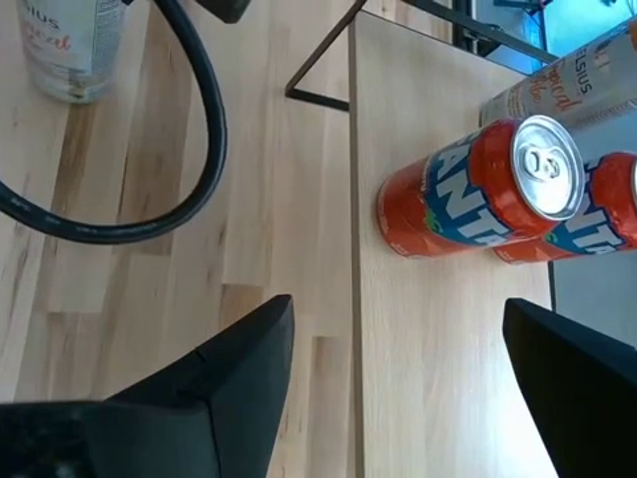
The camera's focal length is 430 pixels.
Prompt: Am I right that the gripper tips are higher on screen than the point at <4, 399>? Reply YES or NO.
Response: YES.

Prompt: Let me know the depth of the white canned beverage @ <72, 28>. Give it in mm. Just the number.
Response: 262

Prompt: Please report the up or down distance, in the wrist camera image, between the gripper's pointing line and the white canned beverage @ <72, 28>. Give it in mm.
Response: up 85

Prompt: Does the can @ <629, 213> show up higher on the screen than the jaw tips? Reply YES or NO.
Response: YES.

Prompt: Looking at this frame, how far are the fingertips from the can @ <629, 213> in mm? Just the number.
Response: 209

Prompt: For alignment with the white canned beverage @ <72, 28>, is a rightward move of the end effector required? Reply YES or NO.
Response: NO.

